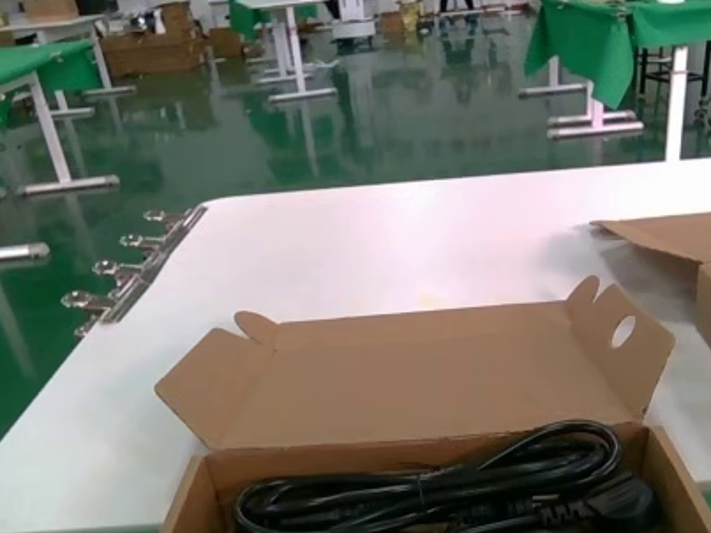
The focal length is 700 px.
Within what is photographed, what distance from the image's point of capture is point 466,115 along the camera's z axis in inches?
173.58

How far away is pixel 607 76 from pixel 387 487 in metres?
2.814

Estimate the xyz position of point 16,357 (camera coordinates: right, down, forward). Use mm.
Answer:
(-1084, 296, 2323)

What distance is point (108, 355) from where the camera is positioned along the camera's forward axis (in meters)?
0.574

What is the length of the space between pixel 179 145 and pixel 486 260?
4.151m

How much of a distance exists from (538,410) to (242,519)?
6.82 inches

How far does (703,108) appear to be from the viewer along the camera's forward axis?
3.693m

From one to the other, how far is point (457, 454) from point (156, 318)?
0.349 meters

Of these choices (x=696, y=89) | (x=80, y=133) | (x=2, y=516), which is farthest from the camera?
(x=80, y=133)

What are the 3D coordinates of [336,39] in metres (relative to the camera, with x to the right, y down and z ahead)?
(-0.172, -2.193, 6.946)

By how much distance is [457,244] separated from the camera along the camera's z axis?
0.670 metres

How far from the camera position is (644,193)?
0.724m

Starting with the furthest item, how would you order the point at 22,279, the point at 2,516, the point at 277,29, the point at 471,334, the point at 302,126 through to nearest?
the point at 277,29 → the point at 302,126 → the point at 22,279 → the point at 471,334 → the point at 2,516

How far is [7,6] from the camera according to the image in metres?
5.883

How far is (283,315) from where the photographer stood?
58.7 cm

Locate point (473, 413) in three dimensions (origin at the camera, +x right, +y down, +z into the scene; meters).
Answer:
(0.069, 0.086, 0.397)

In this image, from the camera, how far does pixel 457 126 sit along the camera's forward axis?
13.702ft

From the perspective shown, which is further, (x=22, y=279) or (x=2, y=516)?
(x=22, y=279)

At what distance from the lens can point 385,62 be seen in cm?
632.4

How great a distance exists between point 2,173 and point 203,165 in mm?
1256

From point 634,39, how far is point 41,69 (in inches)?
110.15

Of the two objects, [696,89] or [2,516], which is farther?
[696,89]

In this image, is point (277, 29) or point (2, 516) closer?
point (2, 516)
